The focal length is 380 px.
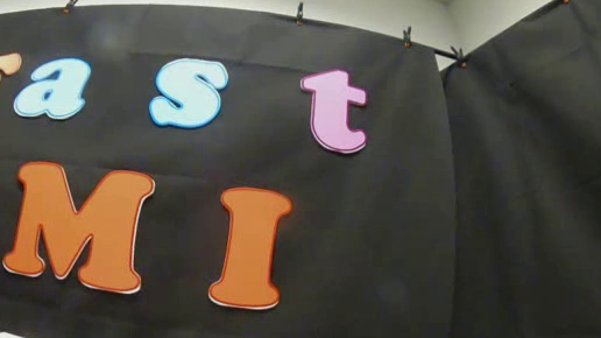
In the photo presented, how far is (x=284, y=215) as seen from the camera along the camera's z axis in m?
0.86

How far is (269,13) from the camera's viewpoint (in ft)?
3.64

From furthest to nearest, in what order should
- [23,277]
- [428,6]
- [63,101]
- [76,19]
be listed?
[428,6]
[76,19]
[63,101]
[23,277]

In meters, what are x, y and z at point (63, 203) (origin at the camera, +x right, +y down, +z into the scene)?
(-0.547, 0.073, 0.736)

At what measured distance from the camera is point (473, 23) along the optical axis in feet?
6.30

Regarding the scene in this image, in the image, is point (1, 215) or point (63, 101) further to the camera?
point (63, 101)

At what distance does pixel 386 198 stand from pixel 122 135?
2.234 ft

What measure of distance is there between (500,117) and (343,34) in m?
0.56

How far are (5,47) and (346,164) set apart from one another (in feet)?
3.84

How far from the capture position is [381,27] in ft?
6.38

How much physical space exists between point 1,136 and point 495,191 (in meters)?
1.35

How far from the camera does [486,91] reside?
1.06 m

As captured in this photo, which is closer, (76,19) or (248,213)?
(248,213)

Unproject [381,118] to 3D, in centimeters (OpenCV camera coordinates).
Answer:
(23.0, -16.6, 102.9)

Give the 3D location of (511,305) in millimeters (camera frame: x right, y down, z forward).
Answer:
(531, 341, 740)

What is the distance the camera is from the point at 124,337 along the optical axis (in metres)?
0.68

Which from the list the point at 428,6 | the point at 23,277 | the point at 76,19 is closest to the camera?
the point at 23,277

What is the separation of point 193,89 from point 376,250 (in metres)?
0.65

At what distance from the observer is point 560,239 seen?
68.3 cm

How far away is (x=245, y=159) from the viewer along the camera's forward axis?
883 mm

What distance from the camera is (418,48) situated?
119.6 cm

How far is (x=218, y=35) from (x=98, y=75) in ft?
1.21

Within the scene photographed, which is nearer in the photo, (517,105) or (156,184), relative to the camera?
(156,184)
